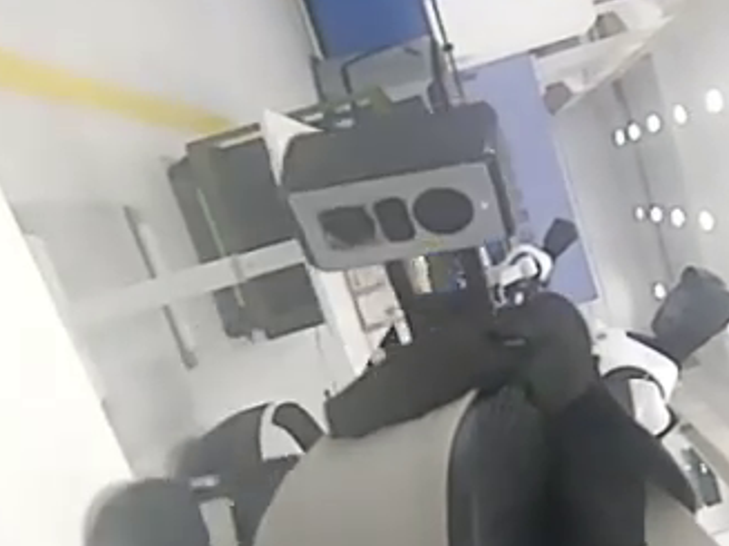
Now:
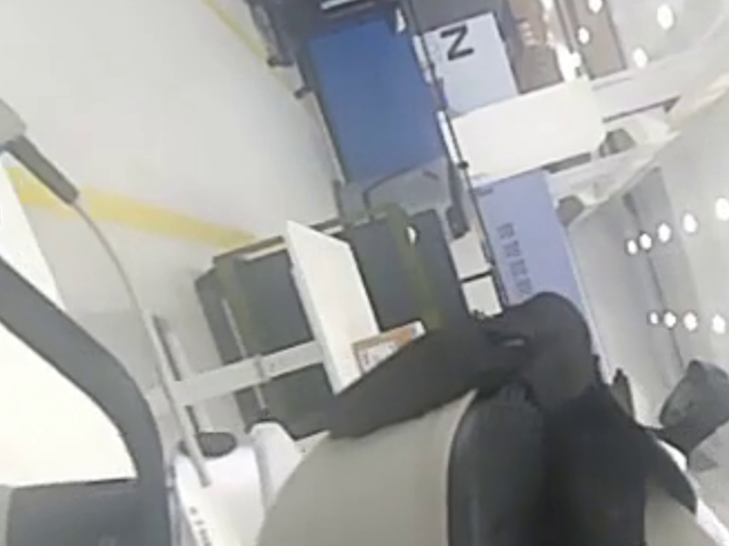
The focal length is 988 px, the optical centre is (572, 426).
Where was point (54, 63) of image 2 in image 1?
out of view
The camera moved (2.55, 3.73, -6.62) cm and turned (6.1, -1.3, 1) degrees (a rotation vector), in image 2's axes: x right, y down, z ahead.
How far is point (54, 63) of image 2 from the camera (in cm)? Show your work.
Match in image 1: out of view, so can't triangulate
Estimated depth ≈ 273.8 cm
